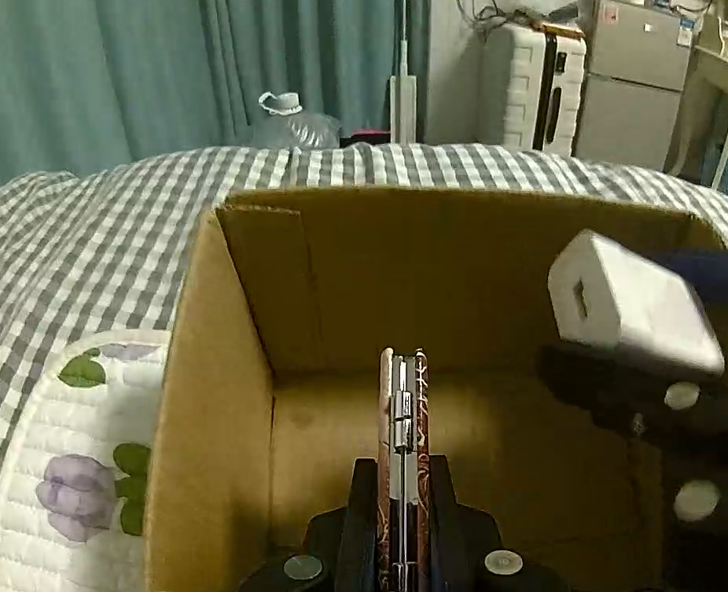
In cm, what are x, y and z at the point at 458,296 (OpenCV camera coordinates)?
(3.7, 0.0, 18.9)

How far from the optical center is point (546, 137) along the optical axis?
1.55 metres

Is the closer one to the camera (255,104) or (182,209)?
(182,209)

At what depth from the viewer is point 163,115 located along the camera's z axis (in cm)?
147.2

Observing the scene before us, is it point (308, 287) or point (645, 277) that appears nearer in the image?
point (645, 277)

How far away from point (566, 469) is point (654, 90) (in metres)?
1.74

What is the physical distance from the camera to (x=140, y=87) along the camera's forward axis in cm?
130.0

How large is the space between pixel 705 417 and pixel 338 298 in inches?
5.59

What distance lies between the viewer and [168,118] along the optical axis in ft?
4.96

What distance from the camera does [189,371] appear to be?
4.97 inches

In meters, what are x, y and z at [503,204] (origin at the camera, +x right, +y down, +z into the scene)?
(0.046, -0.031, 0.157)

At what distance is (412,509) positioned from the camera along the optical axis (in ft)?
0.29

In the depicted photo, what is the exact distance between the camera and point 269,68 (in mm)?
1879

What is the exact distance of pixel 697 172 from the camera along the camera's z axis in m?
1.76

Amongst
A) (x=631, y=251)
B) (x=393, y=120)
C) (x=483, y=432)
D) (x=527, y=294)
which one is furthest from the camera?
(x=393, y=120)

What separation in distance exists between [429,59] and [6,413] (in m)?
1.95

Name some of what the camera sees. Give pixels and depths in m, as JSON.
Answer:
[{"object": "thin red-patterned case", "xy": [404, 433], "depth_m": 0.096}, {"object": "open cardboard box", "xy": [227, 362], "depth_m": 0.158}]

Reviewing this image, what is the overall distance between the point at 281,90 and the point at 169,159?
172.3 centimetres
